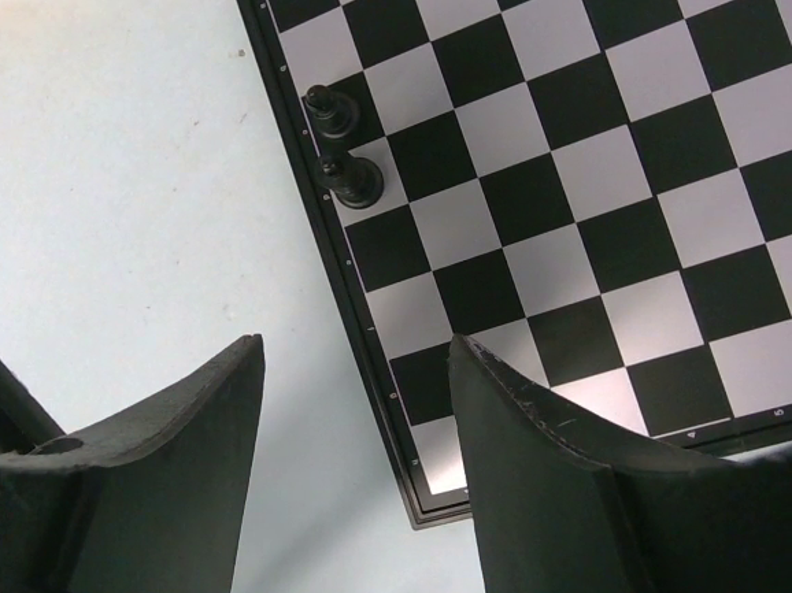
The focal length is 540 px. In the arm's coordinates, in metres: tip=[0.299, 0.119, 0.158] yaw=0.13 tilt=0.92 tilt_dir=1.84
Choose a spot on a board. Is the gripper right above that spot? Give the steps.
Board: pixel (574, 128)
Going straight down, the gripper lands at: (402, 322)
Error right in the image ≈ 0.082 m
Error up in the image ≈ 0.092 m
Image right, in the arm's axes = (cos(yaw), sin(yaw)) = (cos(0.13), sin(0.13)) = (0.992, 0.130)
Image up, in the arm's axes = (-sin(yaw), cos(yaw)) = (-0.130, 0.992)
Move = error right × image right + error up × image up = 0.082 × (0.992, 0.130) + 0.092 × (-0.130, 0.992) = (0.069, 0.102) m
Goal = tip + move = (0.299, 0.119) + (0.069, 0.102) = (0.368, 0.221) m
Distance to move = √(0.069² + 0.102²) = 0.123 m
Lined up (within 0.02 m)? 0.123 ≥ 0.02, so no
